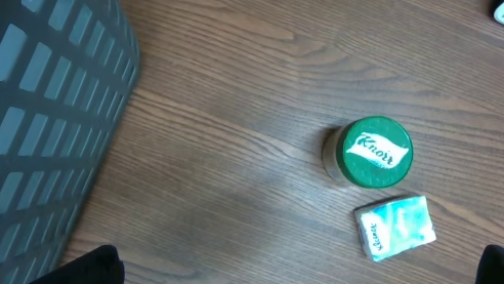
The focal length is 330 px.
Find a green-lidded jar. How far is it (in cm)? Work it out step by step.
Position in the image: (368, 153)
Opposite edges: (368, 117), (368, 188)
Size in the image = 188 − 117 = 71 px
Physical size ≈ 6.3 cm
Depth = focal length × physical size ÷ size in the image = 330 × 6.3 ÷ 71 = 29.3 cm
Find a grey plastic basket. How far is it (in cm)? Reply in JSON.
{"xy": [47, 49], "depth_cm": 17.9}
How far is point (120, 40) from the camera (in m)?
0.267
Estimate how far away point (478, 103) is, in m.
0.400
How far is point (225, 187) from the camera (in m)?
0.364
